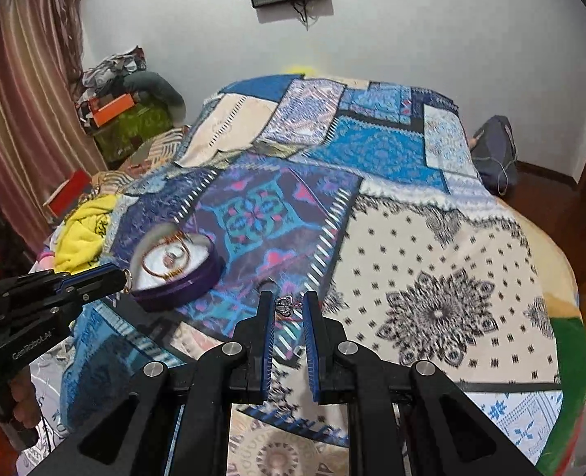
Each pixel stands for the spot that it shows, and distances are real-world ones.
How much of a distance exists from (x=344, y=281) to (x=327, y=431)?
0.135 m

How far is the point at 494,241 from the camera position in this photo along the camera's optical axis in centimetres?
18.8

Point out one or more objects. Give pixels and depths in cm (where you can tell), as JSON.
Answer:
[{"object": "dark bag", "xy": [495, 151]}, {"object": "small silver ornament", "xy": [285, 305], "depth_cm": 22.2}]

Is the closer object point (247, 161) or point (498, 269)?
point (498, 269)

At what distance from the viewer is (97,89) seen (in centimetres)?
105.2

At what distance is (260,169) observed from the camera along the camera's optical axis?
341mm

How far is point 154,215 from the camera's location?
321mm

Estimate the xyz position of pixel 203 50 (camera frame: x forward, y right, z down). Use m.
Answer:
(1.165, -0.534, -1.153)

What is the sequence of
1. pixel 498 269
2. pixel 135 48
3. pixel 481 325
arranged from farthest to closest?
1. pixel 135 48
2. pixel 498 269
3. pixel 481 325

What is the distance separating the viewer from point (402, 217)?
24.9cm

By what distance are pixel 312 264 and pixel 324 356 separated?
17.0 centimetres

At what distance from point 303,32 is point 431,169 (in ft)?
3.728

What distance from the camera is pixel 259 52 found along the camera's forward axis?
3.751 feet

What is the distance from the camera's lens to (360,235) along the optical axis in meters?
0.248

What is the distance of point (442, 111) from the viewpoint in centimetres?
52.6

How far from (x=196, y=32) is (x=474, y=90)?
5.401 ft

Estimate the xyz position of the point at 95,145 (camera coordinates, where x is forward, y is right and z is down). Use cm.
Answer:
(129.7, -139.8, -65.8)

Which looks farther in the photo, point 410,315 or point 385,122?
point 385,122
